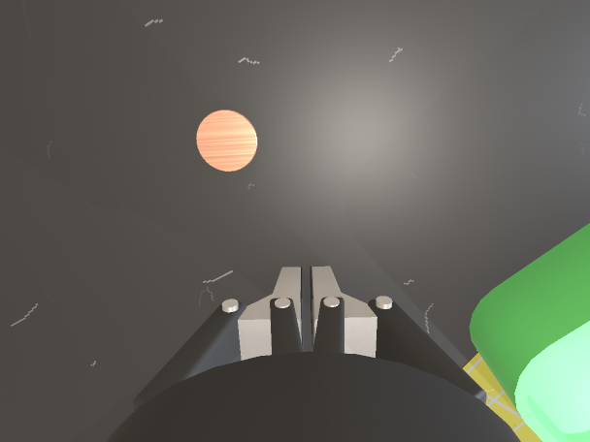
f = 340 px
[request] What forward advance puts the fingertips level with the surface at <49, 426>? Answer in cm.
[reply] 0.5 centimeters
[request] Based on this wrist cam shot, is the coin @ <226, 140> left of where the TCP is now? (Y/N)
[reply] Y
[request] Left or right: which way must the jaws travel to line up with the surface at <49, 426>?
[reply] left
